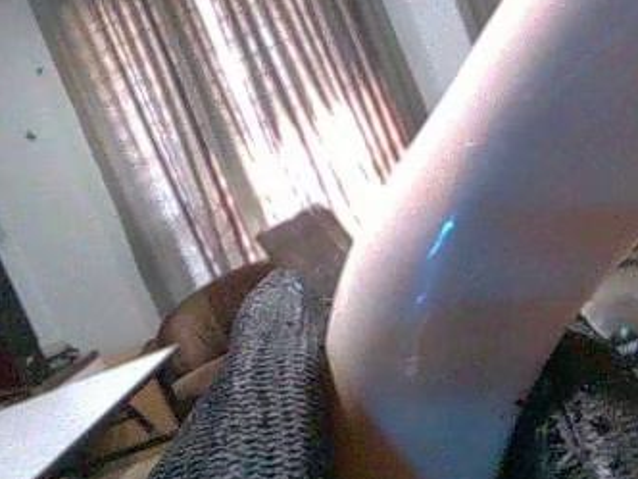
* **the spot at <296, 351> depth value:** 2.9 in
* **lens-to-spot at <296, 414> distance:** 2.6 in
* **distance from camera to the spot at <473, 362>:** 2.7 in
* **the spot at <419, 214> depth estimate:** 2.7 in
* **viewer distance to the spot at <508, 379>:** 2.7 in
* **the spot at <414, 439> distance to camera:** 2.8 in
